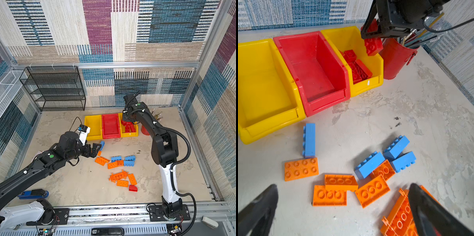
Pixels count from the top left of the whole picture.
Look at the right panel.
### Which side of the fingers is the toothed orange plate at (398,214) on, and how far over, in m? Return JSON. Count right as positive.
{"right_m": 0.113}

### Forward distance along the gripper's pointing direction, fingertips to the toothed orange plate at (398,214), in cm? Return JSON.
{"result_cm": 8.9}

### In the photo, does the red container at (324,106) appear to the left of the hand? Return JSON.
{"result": true}

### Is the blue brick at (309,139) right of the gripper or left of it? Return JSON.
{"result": "left"}

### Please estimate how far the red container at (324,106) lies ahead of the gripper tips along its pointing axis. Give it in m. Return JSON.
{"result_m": 0.222}

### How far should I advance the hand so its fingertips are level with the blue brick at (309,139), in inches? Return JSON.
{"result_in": 6.2}

